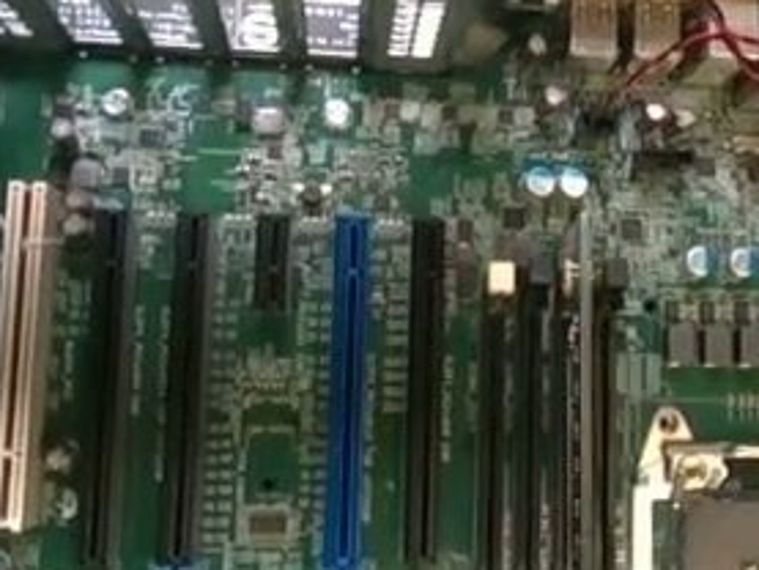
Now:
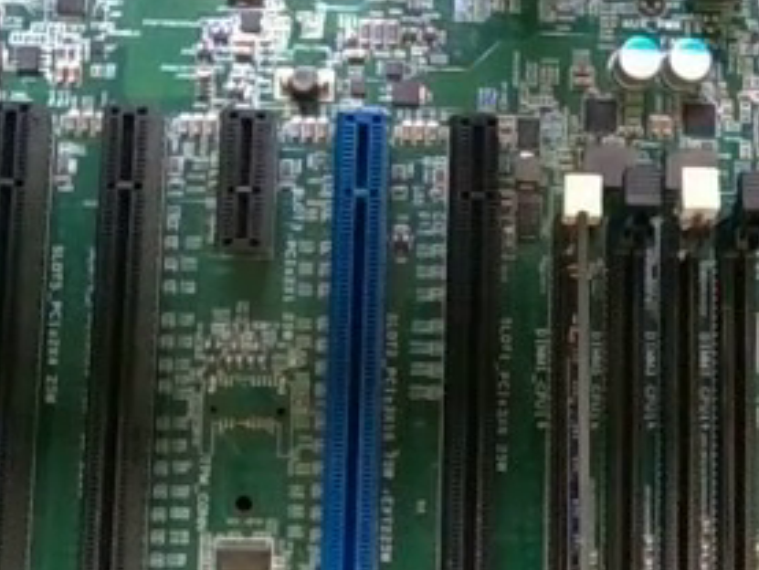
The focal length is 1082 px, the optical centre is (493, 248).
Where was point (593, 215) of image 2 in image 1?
[508, 289]
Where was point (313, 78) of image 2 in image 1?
[318, 191]
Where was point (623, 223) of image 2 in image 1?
[528, 293]
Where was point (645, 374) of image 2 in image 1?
[542, 394]
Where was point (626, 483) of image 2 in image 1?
[529, 468]
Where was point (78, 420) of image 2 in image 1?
[155, 426]
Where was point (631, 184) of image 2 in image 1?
[534, 268]
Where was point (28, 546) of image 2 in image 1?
[121, 513]
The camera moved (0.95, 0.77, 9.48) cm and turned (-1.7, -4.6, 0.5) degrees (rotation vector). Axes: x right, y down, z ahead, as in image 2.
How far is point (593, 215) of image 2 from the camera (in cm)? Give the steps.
In image 1: (508, 289)
Lens distortion: small
Corrected for the turn = (508, 289) rotated by (1.7, 4.6, -0.5) degrees = (595, 256)
Parallax in y = 256 − 215 = 41 px
Pixels from centre = 256 − 248 = 8 px
Depth = (focal length × move down − pixels from centre × move ahead) / parallax = (1082 × 0.77 − 8 × 9.48) / 41 = (833.14 − 75.84) / 41 = 757.3 / 41 = 18.5 cm
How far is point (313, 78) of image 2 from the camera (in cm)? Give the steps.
In image 1: (318, 191)
Lens distortion: small
Corrected for the turn = (318, 191) rotated by (1.7, 4.6, -0.5) degrees = (405, 161)
Parallax in x = 405 − 313 = 92 px
Pixels from centre = 405 − 493 = -88 px
Depth = (focal length × move right − pixels from centre × move ahead) / parallax = (1082 × 0.95 − (-88) × 9.48) / 92 = (1027.9 − (-834.24)) / 92 = 1862.14 / 92 = 20.2 cm
